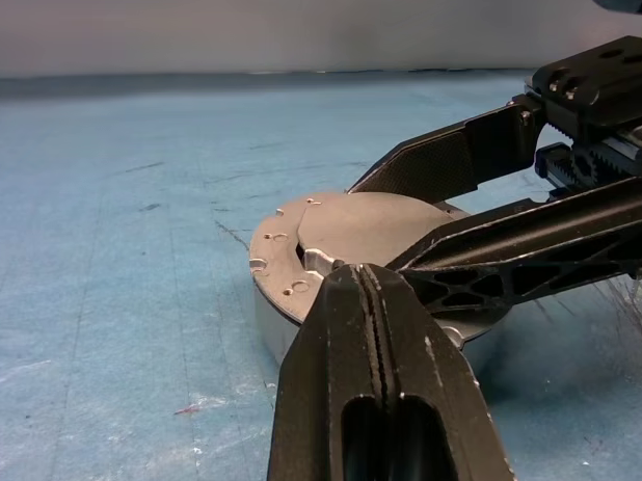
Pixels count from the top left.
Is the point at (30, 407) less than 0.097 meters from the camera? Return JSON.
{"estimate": false}

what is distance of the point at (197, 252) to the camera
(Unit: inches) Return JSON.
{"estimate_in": 8.3}

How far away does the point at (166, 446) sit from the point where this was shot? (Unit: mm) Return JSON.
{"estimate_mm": 124}

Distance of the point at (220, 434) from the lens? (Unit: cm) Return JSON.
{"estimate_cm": 12.8}

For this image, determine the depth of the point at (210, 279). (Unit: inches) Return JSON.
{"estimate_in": 7.6}

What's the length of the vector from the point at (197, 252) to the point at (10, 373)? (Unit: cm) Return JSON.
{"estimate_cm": 9.1}

